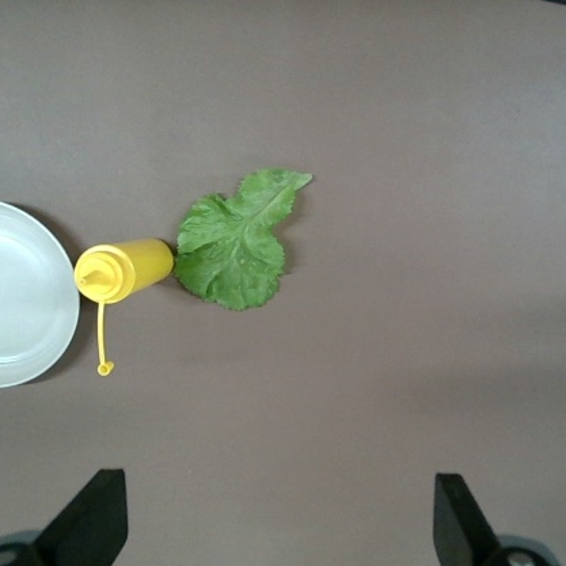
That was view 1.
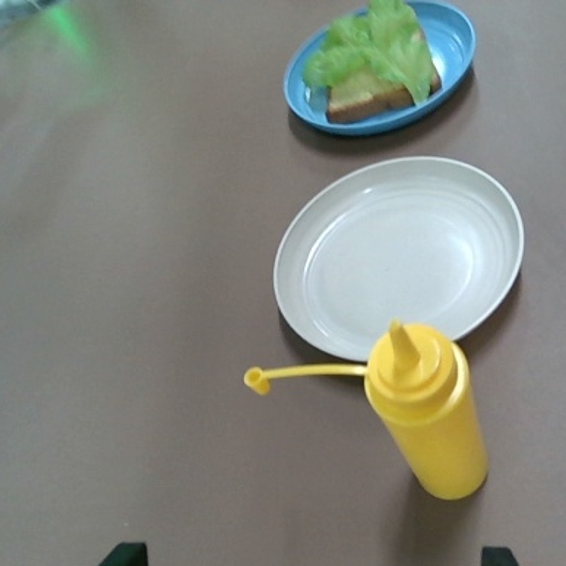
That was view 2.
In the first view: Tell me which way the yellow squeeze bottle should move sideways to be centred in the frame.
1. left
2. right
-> 2
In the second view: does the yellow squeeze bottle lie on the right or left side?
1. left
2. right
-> 2
